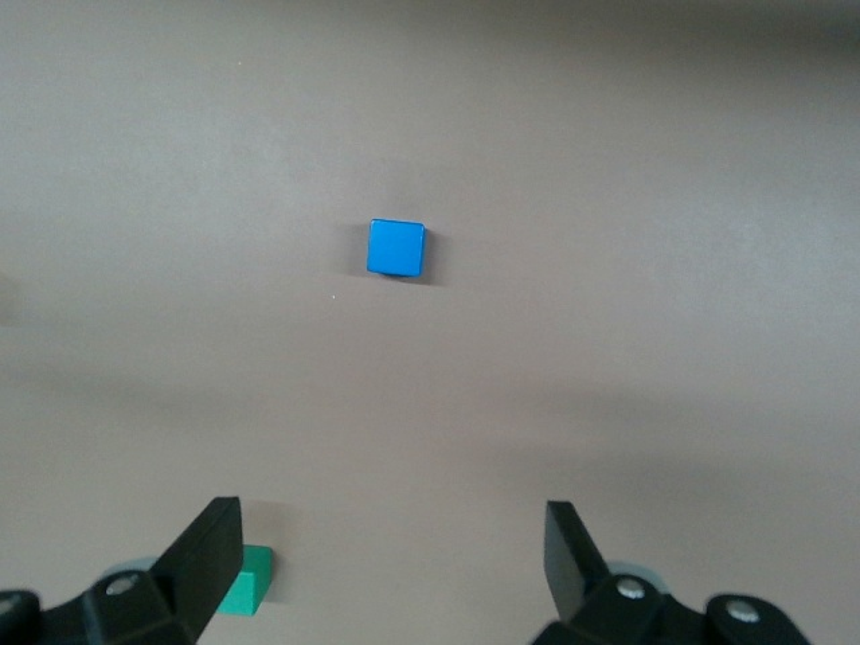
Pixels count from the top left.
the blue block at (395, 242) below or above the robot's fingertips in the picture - Above.
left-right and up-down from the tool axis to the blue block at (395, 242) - 2 cm to the left / 10 cm up.
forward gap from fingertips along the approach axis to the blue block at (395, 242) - 33 cm.
